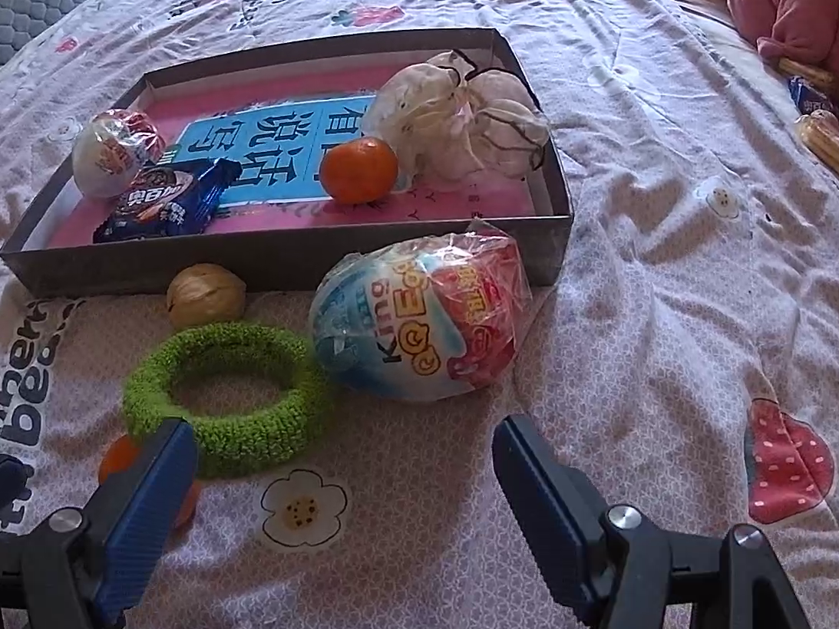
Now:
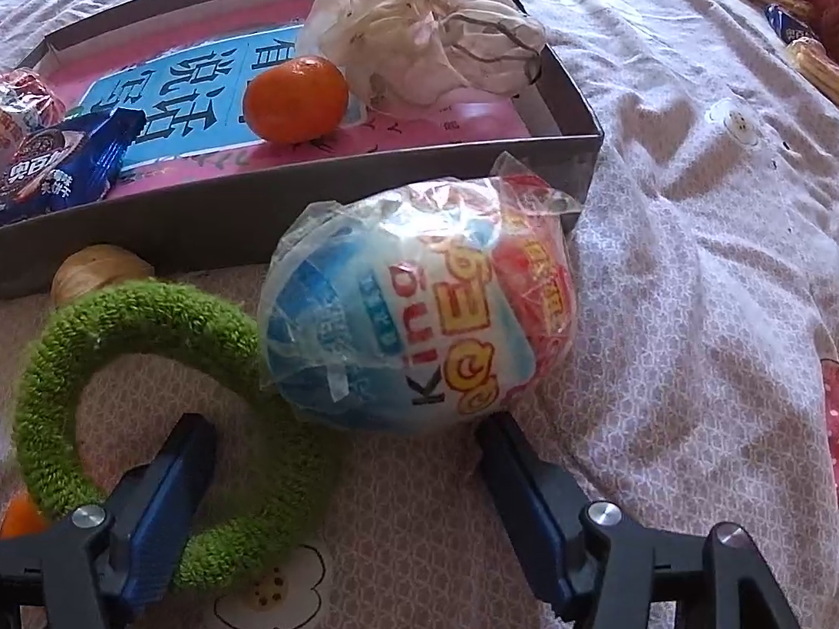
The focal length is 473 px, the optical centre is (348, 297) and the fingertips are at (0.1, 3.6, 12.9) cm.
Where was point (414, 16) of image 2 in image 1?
[453, 108]
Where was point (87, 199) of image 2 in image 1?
[195, 229]
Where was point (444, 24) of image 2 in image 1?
[475, 117]
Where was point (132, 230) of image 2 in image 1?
[231, 256]
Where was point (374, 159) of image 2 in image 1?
[409, 226]
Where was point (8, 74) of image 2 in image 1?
[120, 110]
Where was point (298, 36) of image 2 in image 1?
[364, 110]
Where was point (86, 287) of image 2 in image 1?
[197, 293]
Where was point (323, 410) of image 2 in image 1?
[334, 369]
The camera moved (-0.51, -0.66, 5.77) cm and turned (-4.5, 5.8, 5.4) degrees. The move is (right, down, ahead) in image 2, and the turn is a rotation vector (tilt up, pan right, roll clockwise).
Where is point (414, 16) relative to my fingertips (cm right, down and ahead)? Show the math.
Match in image 1: (453, 108)
Lens distortion: too large to triangulate
Depth ≈ 14.7 cm
Right of the camera ≈ 2.4 cm
Down from the camera ≈ -10.1 cm
From the fingertips = (right, down, depth) - fingertips = (2.4, -10.1, 14.7) - (0.1, 3.6, 12.9) = (2.3, -13.7, 1.8) cm
Between the fingers? no
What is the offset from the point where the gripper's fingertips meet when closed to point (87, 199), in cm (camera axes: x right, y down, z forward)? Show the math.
Match in image 1: (195, 229)
Lens distortion: too large to triangulate
Depth ≈ 15.6 cm
Right of the camera ≈ -9.9 cm
Down from the camera ≈ -3.7 cm
From the fingertips = (right, down, depth) - fingertips = (-9.9, -3.7, 15.6) - (0.1, 3.6, 12.9) = (-10.0, -7.3, 2.7) cm
Between the fingers? no
